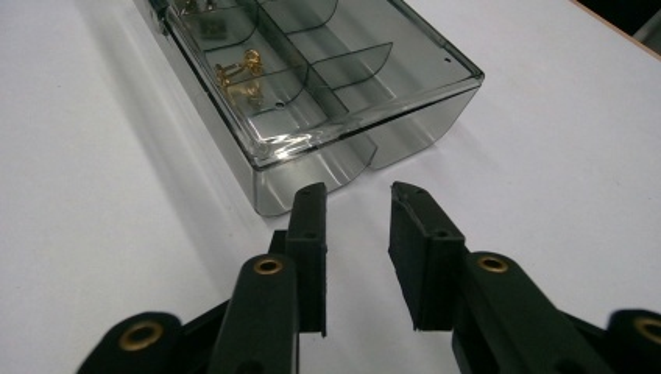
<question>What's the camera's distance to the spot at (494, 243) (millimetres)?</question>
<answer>171</answer>
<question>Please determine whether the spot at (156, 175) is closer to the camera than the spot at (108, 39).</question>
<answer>yes</answer>
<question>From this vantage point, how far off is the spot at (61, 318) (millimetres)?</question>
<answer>120</answer>
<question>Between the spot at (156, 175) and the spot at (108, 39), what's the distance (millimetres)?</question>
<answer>105</answer>
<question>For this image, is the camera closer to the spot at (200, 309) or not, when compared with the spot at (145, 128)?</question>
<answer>yes</answer>
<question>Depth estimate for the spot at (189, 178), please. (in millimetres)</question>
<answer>160</answer>
